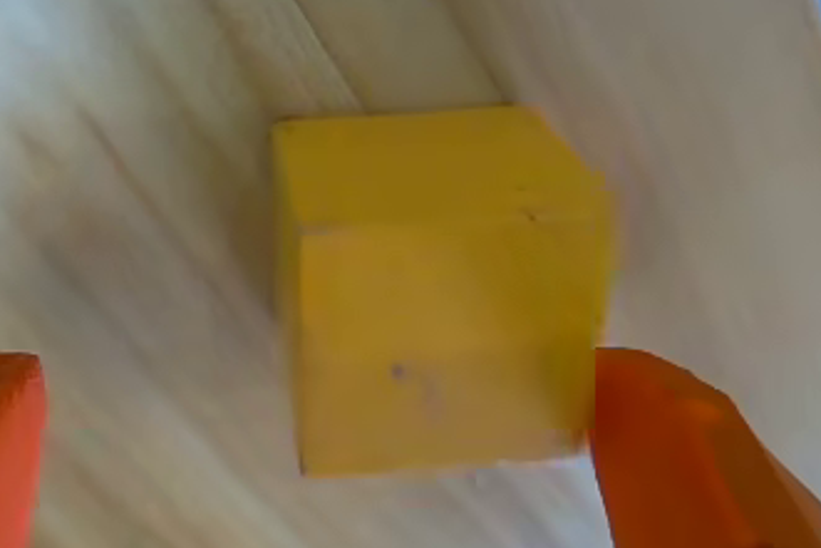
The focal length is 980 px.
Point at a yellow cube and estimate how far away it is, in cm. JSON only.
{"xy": [445, 236], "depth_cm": 11.8}
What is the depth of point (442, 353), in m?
0.126
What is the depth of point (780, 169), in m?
0.160
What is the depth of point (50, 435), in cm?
17.5
